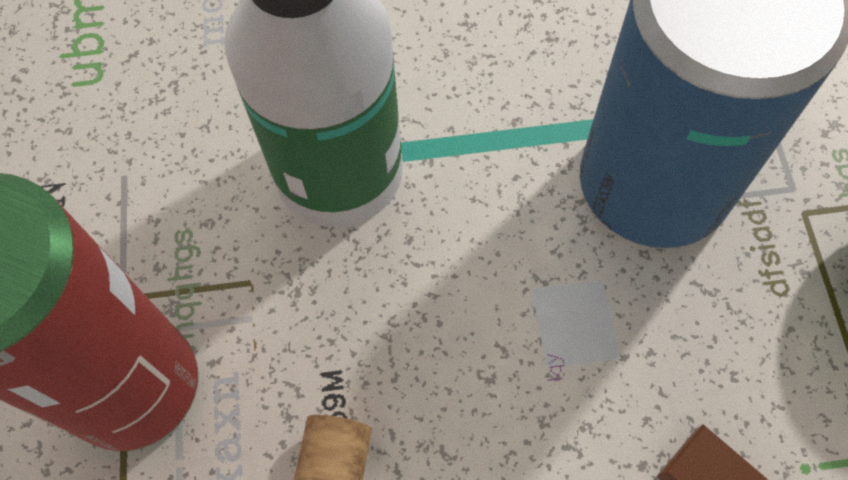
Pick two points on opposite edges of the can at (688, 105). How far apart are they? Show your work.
Physical span: about 6.3 cm
Edge pixels: (605, 80), (785, 135)
Span in the image = sqrt((785 - 605)^2 + (135 - 80)^2) = 188 px
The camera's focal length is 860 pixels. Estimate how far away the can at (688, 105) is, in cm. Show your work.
Distance = focal length * physical span / span in the image = 860 * 6.3 / 188 = 28.8 cm
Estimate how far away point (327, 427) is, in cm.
30.8
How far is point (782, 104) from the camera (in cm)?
25.8
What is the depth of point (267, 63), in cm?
27.3
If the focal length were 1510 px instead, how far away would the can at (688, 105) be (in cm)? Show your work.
Distance = focal length * physical span / span in the image = 1510 * 6.3 / 188 = 50.6 cm
